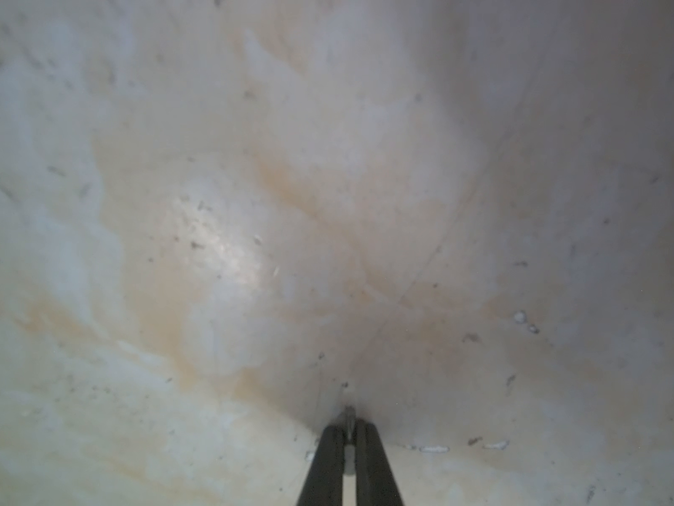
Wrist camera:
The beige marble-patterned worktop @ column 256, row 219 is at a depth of 2.7 inches.
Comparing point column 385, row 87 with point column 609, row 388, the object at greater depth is point column 609, row 388.
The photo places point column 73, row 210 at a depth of 2.7 inches.
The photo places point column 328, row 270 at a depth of 2.8 inches.
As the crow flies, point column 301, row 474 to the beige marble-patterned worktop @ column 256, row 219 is 3.4 inches.
